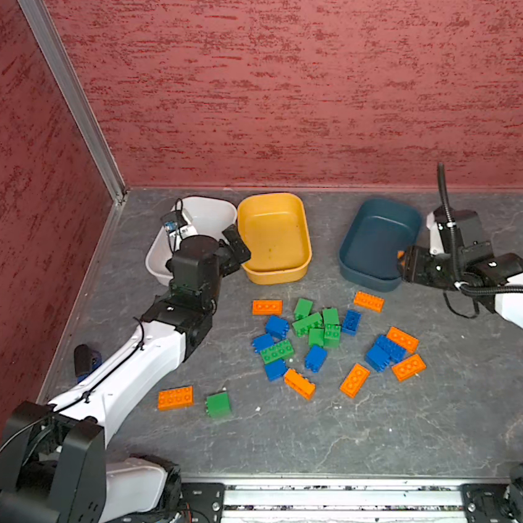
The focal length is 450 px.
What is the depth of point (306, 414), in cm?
85.9
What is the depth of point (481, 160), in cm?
119.6
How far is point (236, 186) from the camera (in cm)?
126.9
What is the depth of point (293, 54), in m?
0.96
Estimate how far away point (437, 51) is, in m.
0.95
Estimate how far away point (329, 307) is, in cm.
98.9
